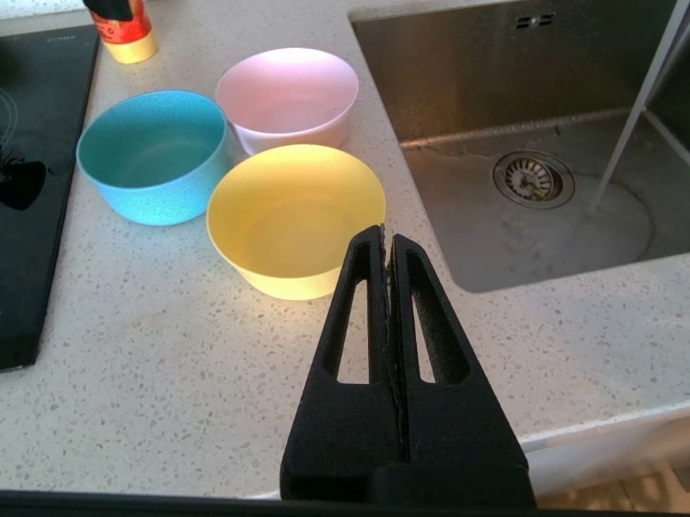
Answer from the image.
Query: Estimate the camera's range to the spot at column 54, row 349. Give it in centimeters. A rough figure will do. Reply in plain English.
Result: From the look of it, the spot at column 54, row 349 is 31 cm from the camera.
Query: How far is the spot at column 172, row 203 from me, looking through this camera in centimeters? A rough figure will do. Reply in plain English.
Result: Along the camera's viewing axis, the spot at column 172, row 203 is 35 cm out.
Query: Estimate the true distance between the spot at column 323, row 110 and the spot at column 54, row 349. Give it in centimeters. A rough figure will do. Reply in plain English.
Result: The spot at column 323, row 110 and the spot at column 54, row 349 sit about 29 cm from each other.
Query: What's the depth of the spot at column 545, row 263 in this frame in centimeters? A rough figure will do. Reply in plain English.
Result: The z-distance from the camera to the spot at column 545, row 263 is 59 cm.
